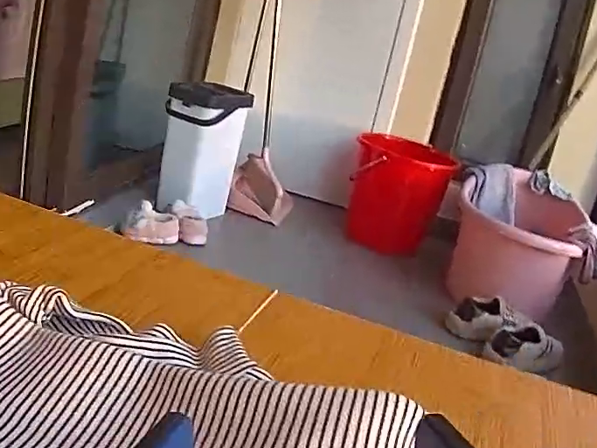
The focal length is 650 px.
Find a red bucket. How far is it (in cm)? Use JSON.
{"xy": [399, 188], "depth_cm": 196.4}
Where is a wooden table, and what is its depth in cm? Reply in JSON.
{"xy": [538, 424], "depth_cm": 35.3}
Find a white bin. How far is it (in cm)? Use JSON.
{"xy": [202, 153], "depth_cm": 180.6}
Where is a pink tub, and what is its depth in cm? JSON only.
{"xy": [521, 249], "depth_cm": 165.4}
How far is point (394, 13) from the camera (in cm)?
206.8
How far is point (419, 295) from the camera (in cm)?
180.9
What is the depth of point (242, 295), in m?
0.423
